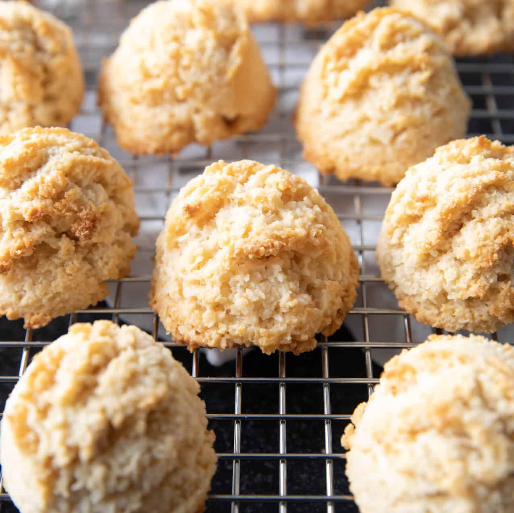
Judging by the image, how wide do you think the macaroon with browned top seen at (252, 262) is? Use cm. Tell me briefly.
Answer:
My estimate is 4.6 centimeters.
